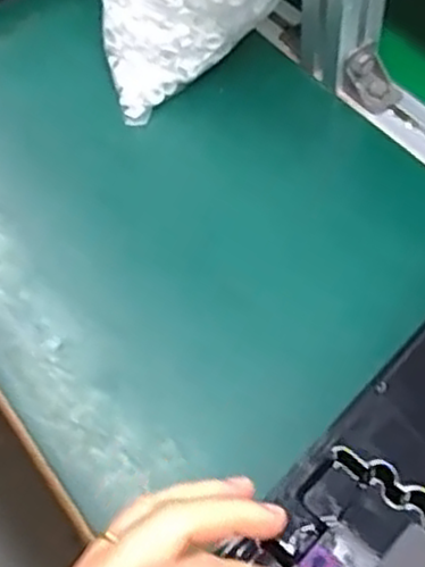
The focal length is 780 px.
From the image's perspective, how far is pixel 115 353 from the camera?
450 millimetres

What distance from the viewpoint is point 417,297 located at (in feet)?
1.476

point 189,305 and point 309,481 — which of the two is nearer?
point 309,481

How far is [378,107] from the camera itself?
533 mm

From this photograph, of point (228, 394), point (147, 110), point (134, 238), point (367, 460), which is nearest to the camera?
point (367, 460)

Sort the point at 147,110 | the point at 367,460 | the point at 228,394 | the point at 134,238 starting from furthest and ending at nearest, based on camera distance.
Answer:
the point at 147,110, the point at 134,238, the point at 228,394, the point at 367,460

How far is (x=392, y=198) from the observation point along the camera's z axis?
500mm

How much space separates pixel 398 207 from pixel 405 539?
0.745 feet

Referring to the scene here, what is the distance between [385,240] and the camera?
47.9 centimetres

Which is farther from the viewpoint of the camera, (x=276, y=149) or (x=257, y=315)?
(x=276, y=149)

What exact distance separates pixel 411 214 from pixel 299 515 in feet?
0.742

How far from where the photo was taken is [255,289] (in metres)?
0.467

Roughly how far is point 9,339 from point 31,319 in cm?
1.6

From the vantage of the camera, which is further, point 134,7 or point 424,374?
point 134,7

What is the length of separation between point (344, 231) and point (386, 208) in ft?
0.111

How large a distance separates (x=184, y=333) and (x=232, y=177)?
11.6 cm

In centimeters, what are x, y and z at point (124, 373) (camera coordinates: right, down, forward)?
(-4.9, 4.9, 44.5)

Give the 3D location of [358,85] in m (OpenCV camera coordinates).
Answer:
(0.103, -0.139, 0.536)

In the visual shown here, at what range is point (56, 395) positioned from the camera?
0.439 meters

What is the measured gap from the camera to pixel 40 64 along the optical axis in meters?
0.586

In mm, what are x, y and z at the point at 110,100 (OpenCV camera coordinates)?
(-72, -130, 546)

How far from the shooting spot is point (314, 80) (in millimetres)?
555

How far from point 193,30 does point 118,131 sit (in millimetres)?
88
